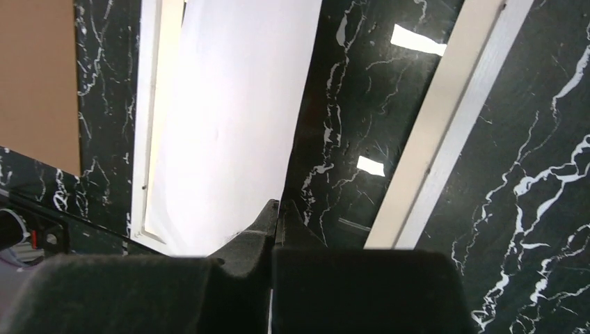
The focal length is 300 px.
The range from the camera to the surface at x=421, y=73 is 28 centimeters.
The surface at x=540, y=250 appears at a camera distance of 30 centimeters.
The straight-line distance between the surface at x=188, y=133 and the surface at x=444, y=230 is 30 centimeters.
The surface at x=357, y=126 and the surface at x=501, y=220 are 17 centimeters apart.
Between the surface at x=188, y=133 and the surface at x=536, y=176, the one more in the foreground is the surface at x=536, y=176.
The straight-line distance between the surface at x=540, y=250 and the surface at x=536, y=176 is 8 centimeters.
